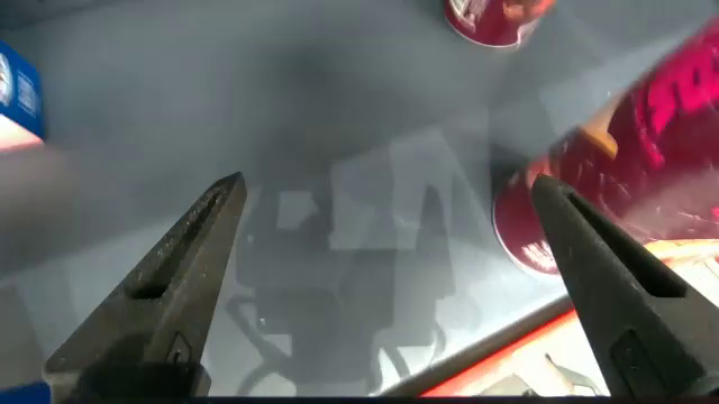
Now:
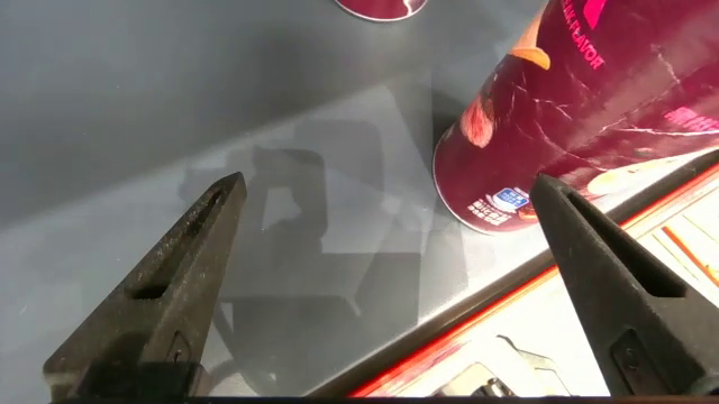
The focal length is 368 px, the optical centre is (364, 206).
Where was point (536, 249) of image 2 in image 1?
hidden
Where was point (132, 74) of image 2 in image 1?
[244, 120]
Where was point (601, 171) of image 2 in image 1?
[652, 240]
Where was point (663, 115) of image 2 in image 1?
[710, 208]
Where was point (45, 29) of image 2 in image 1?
[177, 80]
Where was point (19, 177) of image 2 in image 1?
[156, 204]
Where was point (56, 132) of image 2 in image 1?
[185, 167]
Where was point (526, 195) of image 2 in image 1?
hidden
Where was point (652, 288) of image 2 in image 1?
on the gripper
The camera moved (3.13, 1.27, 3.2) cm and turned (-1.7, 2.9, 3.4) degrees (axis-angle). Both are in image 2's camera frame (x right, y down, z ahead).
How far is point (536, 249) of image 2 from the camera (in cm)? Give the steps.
In image 1: hidden, so can't triangulate
Depth ≈ 18.3 cm
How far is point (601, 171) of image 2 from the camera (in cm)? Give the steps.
In image 1: (652, 240)
Lens distortion: small
Corrected for the turn = (652, 240) rotated by (1.7, -2.9, -3.4) degrees = (624, 212)
Disparity in y = 212 − 171 = 41 px
Pixels from centre = 212 − 206 = 6 px
Depth = (focal length × move down − pixels from centre × move ahead) / disparity = (368 × 1.27 − 6 × 3.2) / 41 = (467.36 − 19.2) / 41 = 448.16 / 41 = 10.9 cm
